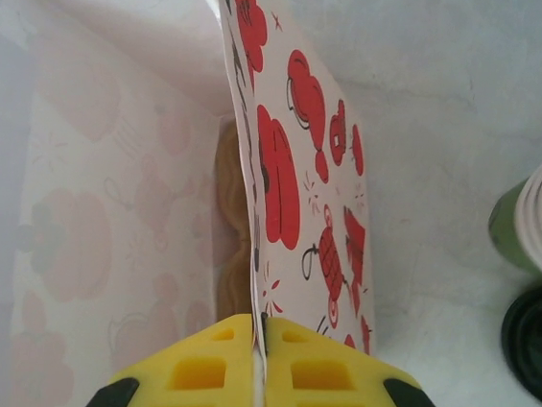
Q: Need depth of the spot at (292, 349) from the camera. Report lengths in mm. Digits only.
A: 73
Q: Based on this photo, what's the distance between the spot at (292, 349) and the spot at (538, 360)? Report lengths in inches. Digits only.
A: 11.3
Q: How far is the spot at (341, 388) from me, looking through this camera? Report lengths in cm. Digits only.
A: 6.9
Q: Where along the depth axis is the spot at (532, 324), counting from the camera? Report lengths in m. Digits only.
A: 0.277
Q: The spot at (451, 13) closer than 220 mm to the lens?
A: no
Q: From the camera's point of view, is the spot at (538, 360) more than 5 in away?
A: yes
